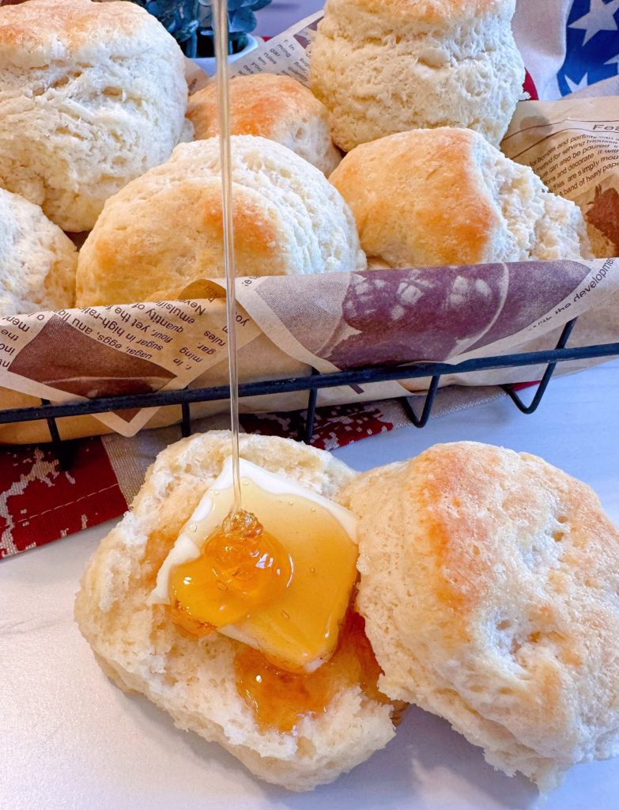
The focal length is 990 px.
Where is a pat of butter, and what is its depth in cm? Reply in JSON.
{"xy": [307, 550], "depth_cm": 18.0}
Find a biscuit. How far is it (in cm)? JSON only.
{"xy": [211, 656], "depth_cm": 18.1}
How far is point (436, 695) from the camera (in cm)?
16.8
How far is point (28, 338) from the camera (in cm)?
19.0
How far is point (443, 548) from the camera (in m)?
0.17
